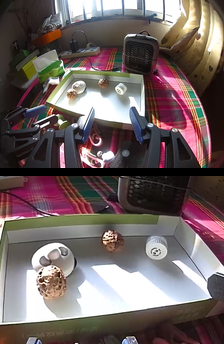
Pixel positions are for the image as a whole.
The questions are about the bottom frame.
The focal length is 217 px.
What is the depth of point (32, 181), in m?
0.42
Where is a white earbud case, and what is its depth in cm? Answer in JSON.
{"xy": [51, 257], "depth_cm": 21.6}
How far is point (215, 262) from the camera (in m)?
0.22
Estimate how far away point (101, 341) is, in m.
0.17
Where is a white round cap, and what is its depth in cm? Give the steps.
Position in the image: (155, 247)
Endpoints: (156, 235), (156, 260)
Span in the image = 260 - 235 = 25 px
Real span ≈ 3.0 cm
Distance = focal length * real span / span in the image = 217 * 3.0 / 25 = 26.0 cm
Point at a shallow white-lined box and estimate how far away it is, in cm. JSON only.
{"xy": [103, 326], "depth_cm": 16.5}
